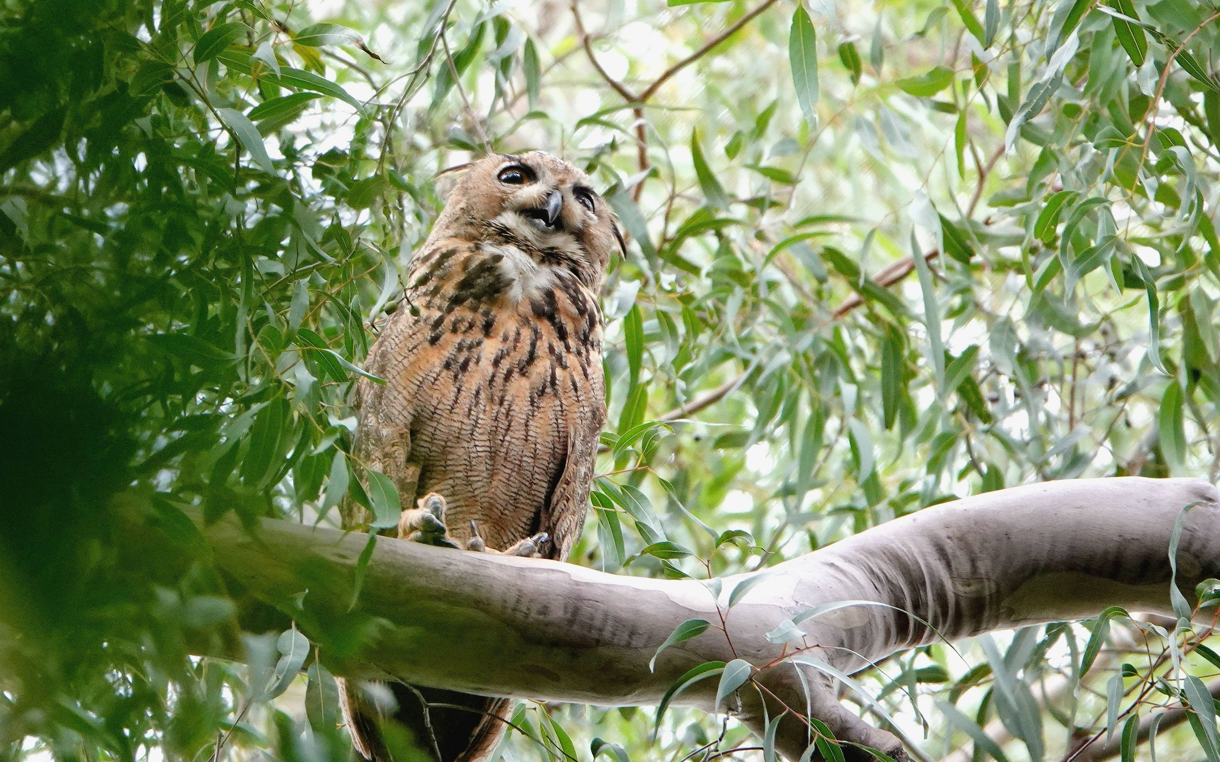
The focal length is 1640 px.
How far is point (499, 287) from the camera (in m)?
1.56
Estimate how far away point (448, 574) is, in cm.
119.3
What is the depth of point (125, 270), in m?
0.82
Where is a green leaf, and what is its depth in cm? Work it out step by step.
Location: (930, 311)
Edges: (913, 233), (943, 388)
Span in the image = sqrt((943 - 913)**2 + (388 - 233)**2) = 158 px
Real span ~ 15.0 cm
Depth = focal length * real span / span in the image = 1640 * 15.0 / 158 = 155.7 cm
